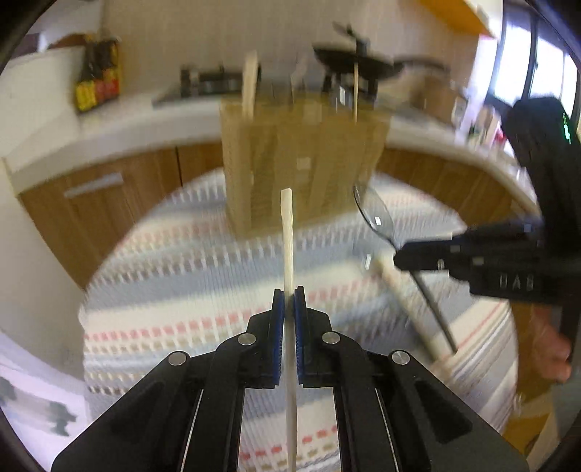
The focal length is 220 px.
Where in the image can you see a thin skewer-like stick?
(356, 90)

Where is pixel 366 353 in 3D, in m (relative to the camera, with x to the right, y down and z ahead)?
(0.028, 0.041, 0.071)

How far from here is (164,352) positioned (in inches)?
6.30

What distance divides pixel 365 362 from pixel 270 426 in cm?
13.3

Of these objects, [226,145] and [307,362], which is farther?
[226,145]

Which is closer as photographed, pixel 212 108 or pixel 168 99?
pixel 212 108

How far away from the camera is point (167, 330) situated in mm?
174

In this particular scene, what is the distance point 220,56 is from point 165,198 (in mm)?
655

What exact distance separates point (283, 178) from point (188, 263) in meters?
0.136

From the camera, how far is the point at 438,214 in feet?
1.175

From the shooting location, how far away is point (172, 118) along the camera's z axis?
0.845 ft

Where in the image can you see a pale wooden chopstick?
(288, 232)

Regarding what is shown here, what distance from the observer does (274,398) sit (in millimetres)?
150

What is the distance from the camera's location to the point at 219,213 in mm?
284

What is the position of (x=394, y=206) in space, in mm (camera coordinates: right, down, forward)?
(177, -59, 347)

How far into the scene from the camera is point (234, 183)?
0.664 ft

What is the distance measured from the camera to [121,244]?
0.228m

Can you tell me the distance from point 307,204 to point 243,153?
0.102 metres

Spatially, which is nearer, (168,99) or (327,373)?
(327,373)

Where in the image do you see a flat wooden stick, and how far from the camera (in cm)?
[250, 83], 17.6 cm
